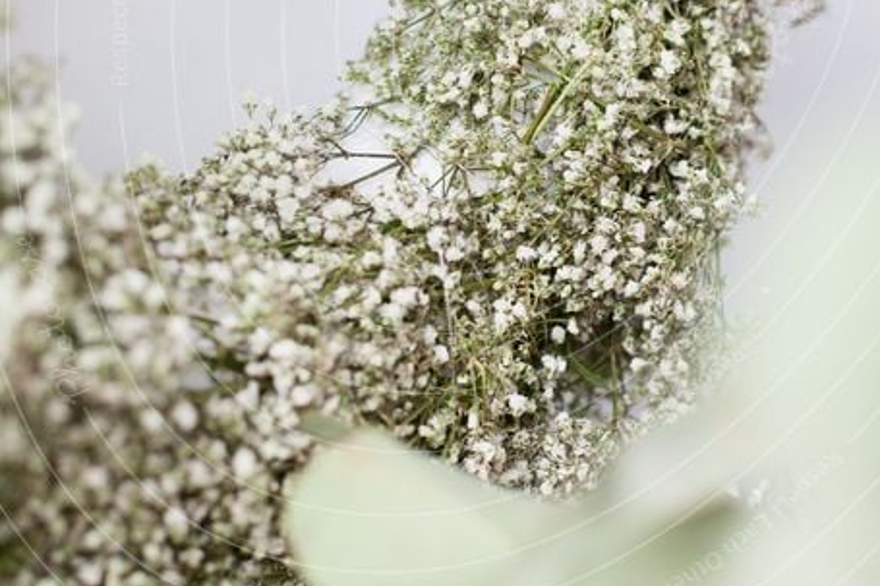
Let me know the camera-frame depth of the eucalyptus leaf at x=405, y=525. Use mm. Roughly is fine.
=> 466 millimetres, roughly.
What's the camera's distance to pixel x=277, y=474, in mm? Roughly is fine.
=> Roughly 446 millimetres from the viewpoint.
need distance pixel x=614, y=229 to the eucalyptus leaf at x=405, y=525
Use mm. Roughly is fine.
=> Around 81 millimetres, point to point.
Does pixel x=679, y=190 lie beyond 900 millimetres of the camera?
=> No.
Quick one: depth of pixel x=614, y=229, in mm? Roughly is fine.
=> Roughly 471 millimetres from the viewpoint.
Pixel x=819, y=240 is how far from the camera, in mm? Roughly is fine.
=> That's 539 millimetres.
